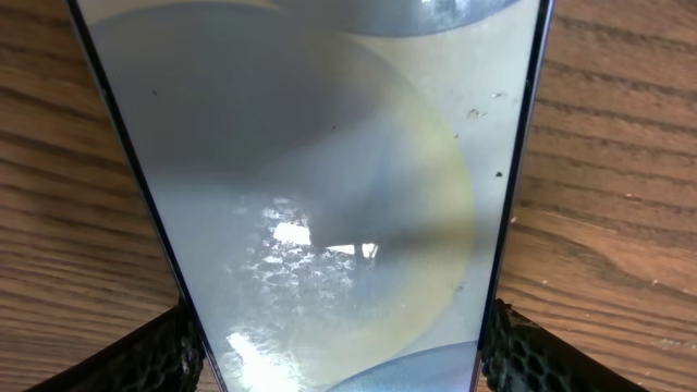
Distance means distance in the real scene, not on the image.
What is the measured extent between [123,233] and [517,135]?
90 millimetres

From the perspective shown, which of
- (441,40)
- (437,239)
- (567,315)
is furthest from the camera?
(567,315)

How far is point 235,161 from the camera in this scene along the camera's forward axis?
0.230 ft

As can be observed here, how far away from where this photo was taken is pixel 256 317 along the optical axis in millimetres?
90

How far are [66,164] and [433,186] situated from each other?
77 mm

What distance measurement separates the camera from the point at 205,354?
0.316ft

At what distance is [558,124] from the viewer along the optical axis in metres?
0.077

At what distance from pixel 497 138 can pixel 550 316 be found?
6.9cm

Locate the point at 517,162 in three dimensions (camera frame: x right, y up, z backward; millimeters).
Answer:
(36, 7, -75)

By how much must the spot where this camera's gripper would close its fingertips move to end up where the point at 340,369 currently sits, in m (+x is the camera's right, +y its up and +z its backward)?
(-0.002, -0.016, -0.005)

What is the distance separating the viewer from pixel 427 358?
0.100m

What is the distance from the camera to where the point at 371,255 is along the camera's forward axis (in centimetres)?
8.2

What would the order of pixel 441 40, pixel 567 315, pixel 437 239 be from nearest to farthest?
pixel 441 40
pixel 437 239
pixel 567 315

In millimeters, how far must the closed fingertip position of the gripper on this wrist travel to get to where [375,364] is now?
17

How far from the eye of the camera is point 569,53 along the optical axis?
7.0 cm

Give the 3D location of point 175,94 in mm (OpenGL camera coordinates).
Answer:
(-32, 19, -64)

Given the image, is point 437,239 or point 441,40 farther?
point 437,239

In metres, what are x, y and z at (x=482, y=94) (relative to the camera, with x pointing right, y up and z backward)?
(0.025, 0.019, -0.066)

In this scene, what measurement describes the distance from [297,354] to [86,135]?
0.238 ft

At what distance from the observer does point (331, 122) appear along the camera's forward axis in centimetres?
6.7

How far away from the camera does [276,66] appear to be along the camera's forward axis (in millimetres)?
62

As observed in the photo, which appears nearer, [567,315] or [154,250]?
[154,250]

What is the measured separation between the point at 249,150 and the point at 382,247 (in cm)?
3.6

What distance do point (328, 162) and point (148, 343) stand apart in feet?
0.168

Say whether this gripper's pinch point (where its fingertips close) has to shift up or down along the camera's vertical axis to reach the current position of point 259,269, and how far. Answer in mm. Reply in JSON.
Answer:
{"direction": "up", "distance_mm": 17}

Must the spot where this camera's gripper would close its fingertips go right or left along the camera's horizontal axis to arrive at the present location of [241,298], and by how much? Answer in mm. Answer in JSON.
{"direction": "left", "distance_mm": 26}
